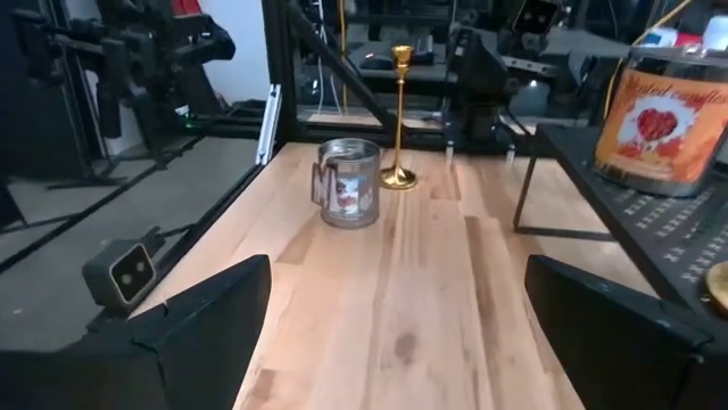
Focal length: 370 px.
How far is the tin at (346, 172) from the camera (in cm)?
46.5
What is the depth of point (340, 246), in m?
0.43
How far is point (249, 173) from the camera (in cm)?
59.1
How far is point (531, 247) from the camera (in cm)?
43.4
